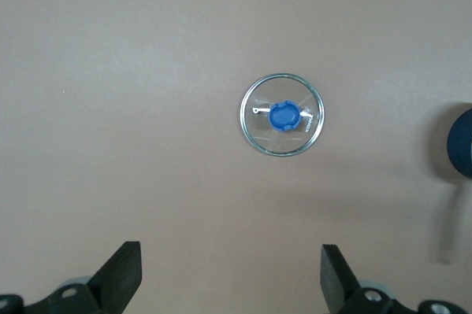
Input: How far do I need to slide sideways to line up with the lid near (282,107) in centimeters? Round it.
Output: Right 7 cm.
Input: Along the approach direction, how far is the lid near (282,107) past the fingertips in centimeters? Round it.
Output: 43 cm.
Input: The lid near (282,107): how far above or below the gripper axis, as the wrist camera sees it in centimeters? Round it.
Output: Up 10 cm.
